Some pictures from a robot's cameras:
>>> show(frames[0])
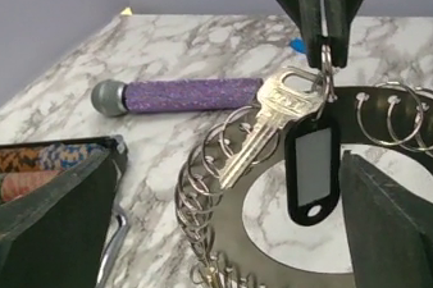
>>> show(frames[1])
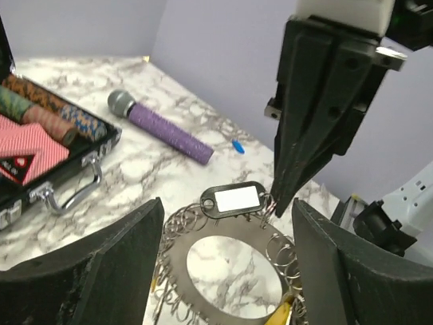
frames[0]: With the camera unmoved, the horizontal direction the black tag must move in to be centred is left.
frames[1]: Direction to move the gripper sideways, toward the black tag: left.
